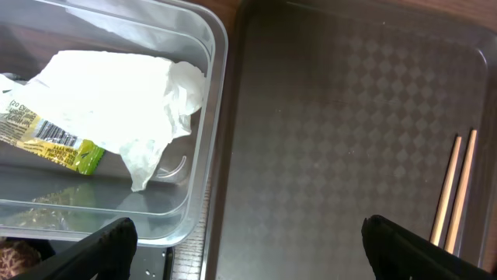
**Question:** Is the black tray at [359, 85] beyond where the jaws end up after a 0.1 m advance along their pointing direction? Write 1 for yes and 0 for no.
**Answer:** 1

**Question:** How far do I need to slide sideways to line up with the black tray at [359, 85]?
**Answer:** 4.3 in right

